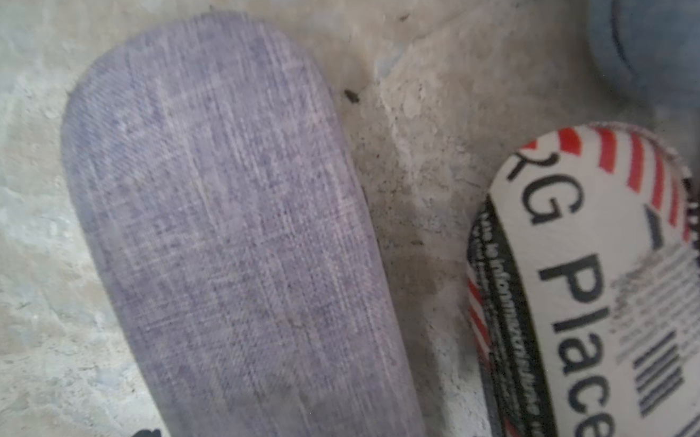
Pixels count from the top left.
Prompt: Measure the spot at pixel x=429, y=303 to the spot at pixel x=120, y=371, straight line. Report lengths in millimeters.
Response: 99mm.

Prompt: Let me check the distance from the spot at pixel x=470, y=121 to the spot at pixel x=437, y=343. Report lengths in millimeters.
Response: 64mm.

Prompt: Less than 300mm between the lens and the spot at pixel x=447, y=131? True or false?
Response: True.

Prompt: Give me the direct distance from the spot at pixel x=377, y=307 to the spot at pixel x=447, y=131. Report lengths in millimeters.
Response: 54mm.

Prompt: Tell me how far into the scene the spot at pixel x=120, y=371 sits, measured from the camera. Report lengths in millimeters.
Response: 103mm.

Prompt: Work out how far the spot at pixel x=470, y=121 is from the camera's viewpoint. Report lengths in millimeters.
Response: 106mm.

